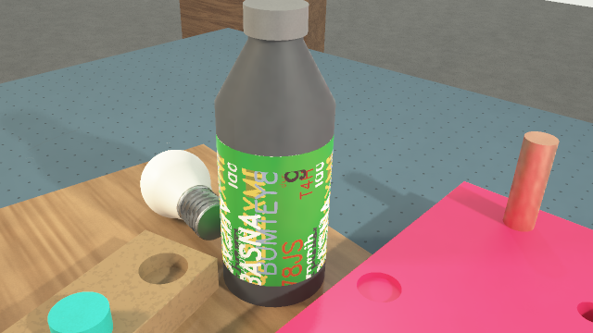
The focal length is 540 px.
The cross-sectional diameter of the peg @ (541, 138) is 1.8 cm.
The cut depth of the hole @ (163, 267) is 1.0 cm.
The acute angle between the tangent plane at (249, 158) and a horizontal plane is 89 degrees.
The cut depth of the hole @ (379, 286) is 0.4 cm.
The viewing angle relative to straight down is 61 degrees.
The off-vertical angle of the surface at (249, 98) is 29 degrees.
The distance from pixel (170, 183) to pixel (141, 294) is 8.6 cm.
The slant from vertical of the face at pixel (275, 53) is 29 degrees.
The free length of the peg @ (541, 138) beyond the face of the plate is 5.6 cm.
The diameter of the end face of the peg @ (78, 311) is 2.6 cm.
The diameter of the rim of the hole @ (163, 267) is 2.6 cm.
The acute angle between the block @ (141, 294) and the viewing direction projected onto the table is 28 degrees.
